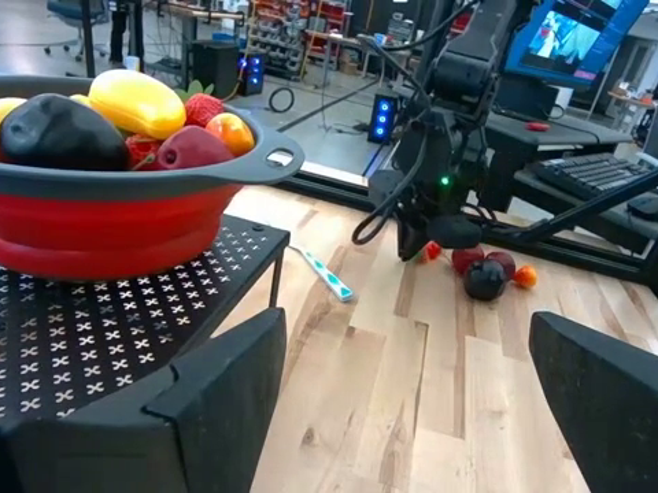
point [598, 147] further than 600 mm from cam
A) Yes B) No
A
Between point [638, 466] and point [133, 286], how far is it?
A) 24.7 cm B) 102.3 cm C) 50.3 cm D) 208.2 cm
A
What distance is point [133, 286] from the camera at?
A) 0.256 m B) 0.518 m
A
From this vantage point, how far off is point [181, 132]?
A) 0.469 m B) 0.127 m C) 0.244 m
C
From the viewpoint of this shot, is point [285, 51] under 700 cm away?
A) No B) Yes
B
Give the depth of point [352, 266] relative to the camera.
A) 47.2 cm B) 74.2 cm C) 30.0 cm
A
